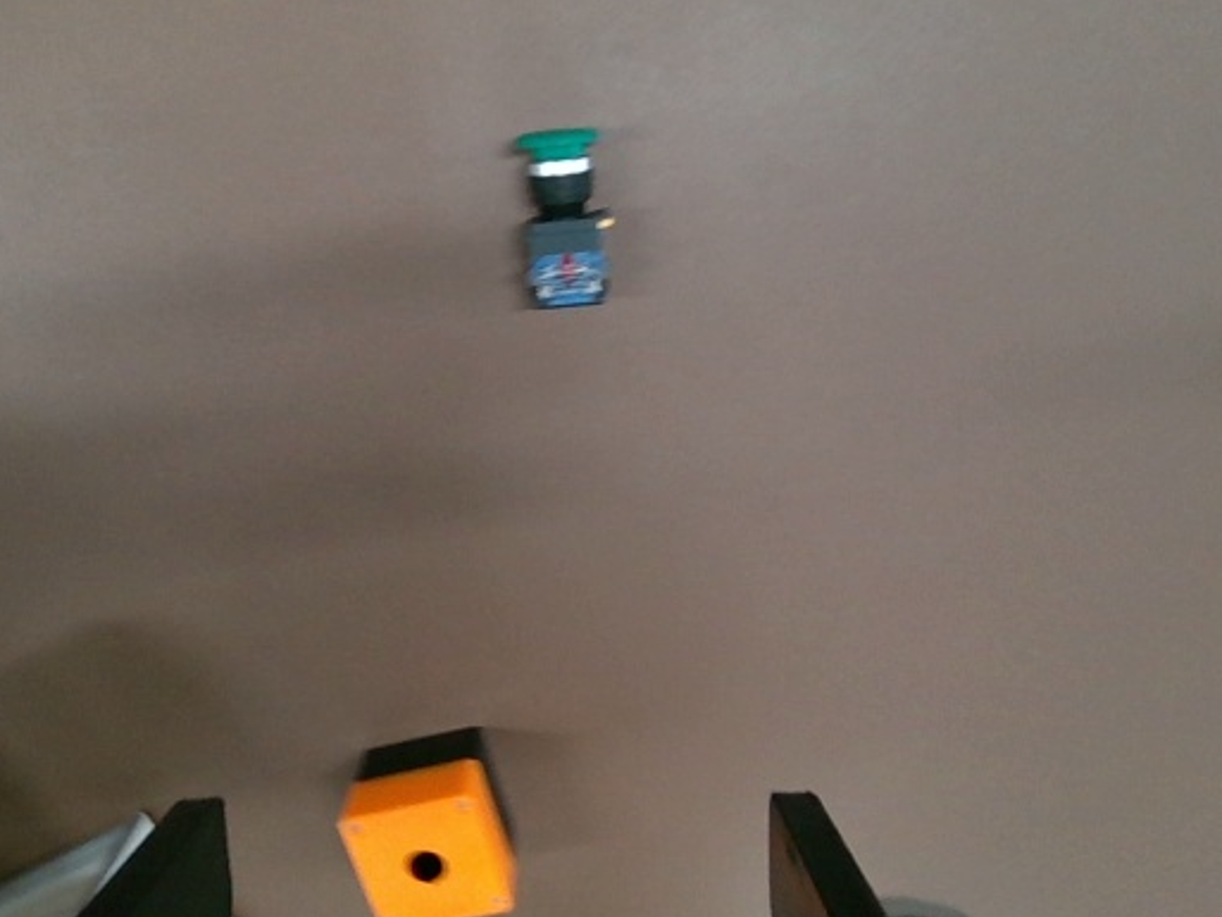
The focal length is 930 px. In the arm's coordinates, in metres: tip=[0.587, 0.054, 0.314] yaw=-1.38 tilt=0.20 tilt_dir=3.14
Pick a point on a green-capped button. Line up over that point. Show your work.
Green-capped button: pixel (563, 234)
Spot straight below the gripper: (555, 398)
Error right in the picture ~ 0.006 m
Error up in the picture ~ 0.082 m
Picture right, in the arm's axes = (cos(yaw), sin(yaw)) = (cos(-1.38), sin(-1.38)) = (0.190, -0.982)
Picture up, in the arm's axes = (-sin(yaw), cos(yaw)) = (0.982, 0.190)
Move = error right * picture right + error up * picture up = 0.006 * (0.190, -0.982) + 0.082 * (0.982, 0.190) = (0.082, 0.010) m
Target = tip + move = (0.587, 0.054) + (0.082, 0.010) = (0.669, 0.064) m
Length of the move = sqrt(0.082**2 + 0.010**2) = 0.083 m
Already lined up (within 0.02 m)? 0.083 >= 0.02, so no
